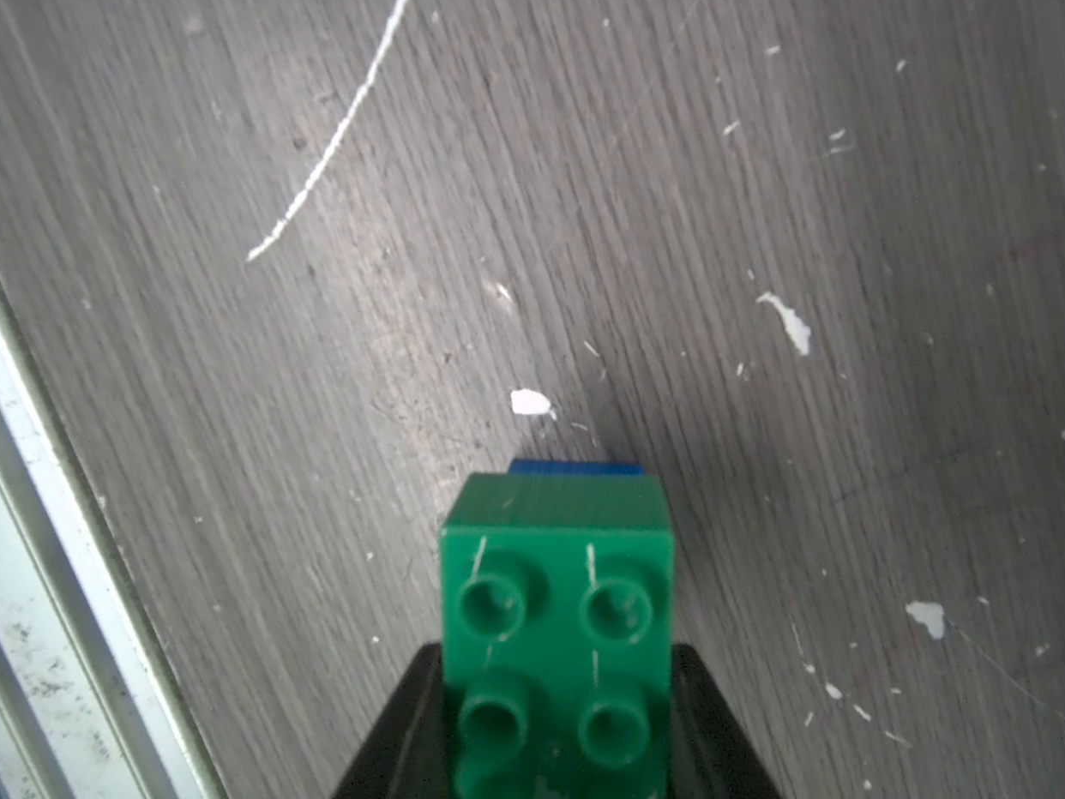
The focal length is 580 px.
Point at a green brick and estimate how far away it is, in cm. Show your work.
Location: (555, 548)
Edges: (444, 663), (670, 663)
Size in the image = 670 - 444 = 226 px
Physical size ≈ 3.1 cm
Depth = focal length · physical size / size in the image = 580 · 3.1 / 226 = 8.0 cm
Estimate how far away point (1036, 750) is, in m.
0.139
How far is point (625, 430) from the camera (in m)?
0.134
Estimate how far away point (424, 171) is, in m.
0.128
